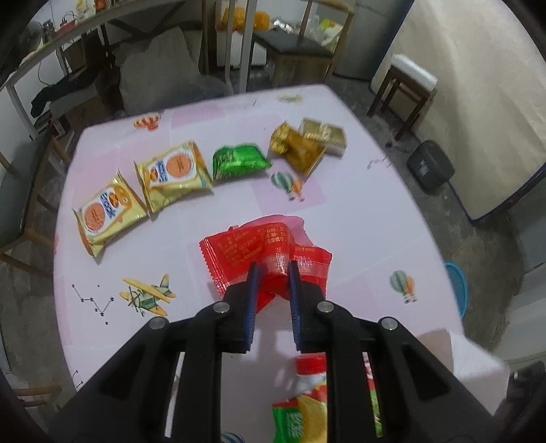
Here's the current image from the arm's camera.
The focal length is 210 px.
Looking at the crumpled red wrapper at (246, 249) and the spot at (320, 183), the camera sits closer to the crumpled red wrapper at (246, 249).
distance from the pink table at (358, 218) to the crumpled red wrapper at (246, 249) is roughly 19.9 centimeters
The range from the camera to the green wrapper at (239, 162) is 26.5 centimeters.
The spot at (148, 101) is farther from the camera than the pink table at (358, 218) by 62.2 centimeters.
